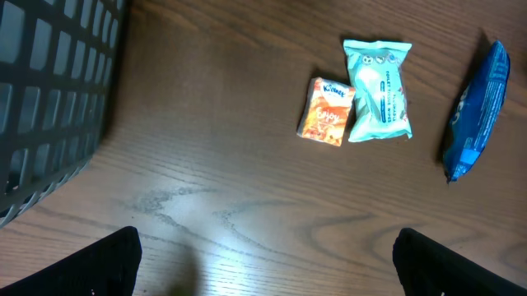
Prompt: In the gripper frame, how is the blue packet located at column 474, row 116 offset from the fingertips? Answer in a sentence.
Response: The TCP reaches the blue packet located at column 474, row 116 after a tool-frame translation of 27.1 cm right, 4.1 cm down and 25.7 cm forward.

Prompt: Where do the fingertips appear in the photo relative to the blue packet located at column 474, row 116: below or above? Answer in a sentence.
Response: The fingertips appear below the blue packet located at column 474, row 116 in the photo.

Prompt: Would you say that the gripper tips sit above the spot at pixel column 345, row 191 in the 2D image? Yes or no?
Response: No.

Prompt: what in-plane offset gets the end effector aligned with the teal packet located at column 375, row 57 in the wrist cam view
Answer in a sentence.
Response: 12.8 cm right and 3.1 cm up should do it.

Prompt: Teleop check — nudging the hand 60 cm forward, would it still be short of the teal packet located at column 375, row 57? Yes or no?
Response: no

